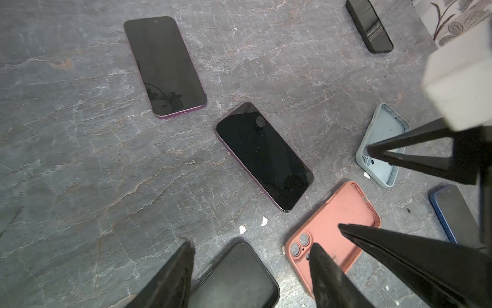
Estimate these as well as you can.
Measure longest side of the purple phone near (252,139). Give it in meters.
approximately 0.145 m
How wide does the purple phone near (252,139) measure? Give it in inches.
approximately 2.7 in
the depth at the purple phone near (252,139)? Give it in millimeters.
approximately 240 mm
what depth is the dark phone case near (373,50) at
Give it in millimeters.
approximately 385 mm
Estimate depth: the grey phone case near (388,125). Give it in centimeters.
approximately 32.9 cm
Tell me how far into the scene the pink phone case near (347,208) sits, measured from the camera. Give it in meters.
approximately 0.254 m
